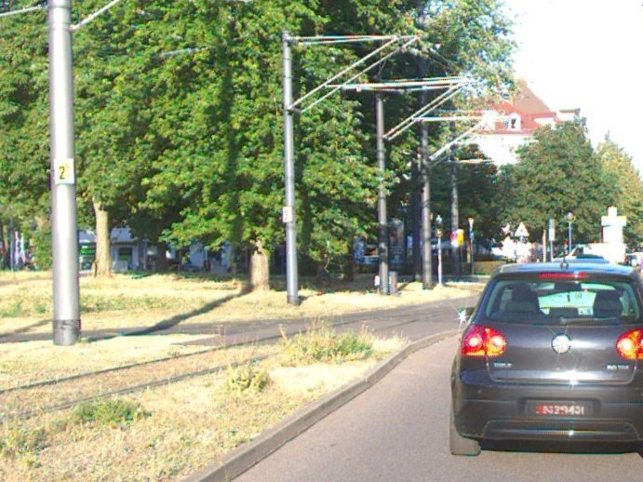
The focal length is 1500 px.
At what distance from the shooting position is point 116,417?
1343 centimetres

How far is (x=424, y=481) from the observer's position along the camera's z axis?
1024 cm

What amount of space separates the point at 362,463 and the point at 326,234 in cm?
3430

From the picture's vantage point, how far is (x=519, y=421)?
414 inches

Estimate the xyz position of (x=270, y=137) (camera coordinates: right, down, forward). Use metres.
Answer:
(-1.51, -2.94, 45.54)

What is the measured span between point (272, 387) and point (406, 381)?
2.19 m

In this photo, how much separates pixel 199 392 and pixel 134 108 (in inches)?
1175

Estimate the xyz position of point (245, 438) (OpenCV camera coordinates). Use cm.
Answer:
(-57, 143, 1158)

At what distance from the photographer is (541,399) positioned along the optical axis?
10.6m

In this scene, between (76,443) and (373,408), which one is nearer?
(76,443)

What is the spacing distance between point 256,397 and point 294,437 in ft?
9.03

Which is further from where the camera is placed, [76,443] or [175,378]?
[175,378]

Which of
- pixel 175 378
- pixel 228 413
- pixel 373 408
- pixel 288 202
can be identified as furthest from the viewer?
pixel 288 202

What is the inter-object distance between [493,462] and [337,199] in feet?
112

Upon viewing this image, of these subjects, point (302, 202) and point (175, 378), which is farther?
point (302, 202)

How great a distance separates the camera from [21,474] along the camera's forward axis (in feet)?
33.7

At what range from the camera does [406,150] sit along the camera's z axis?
185 feet

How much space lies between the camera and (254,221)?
45.2 m

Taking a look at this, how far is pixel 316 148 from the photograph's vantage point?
44.2 metres

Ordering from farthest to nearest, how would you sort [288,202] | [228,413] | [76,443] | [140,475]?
[288,202] → [228,413] → [76,443] → [140,475]

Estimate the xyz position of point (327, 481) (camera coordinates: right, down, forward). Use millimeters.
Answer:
(42, 1549, 10224)

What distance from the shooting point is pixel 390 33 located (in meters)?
45.8

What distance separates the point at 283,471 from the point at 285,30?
108 feet
